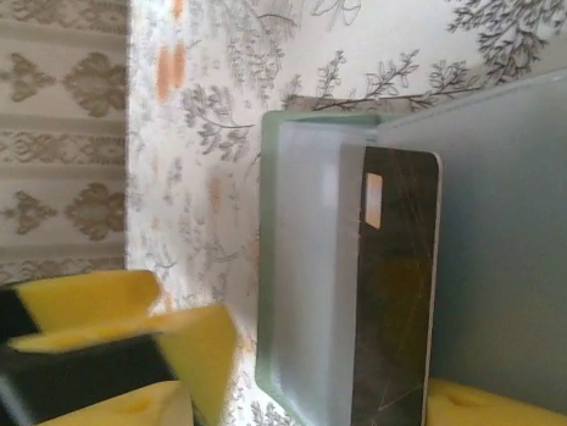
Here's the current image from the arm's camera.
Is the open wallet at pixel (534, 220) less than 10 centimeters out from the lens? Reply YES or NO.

YES.

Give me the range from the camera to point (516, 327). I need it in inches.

3.3 inches.

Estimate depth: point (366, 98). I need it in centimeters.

13.1 centimeters.

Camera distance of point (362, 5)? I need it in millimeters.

132 millimeters.

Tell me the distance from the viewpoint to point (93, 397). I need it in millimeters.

113 millimeters.

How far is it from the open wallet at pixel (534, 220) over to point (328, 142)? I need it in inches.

2.4 inches.

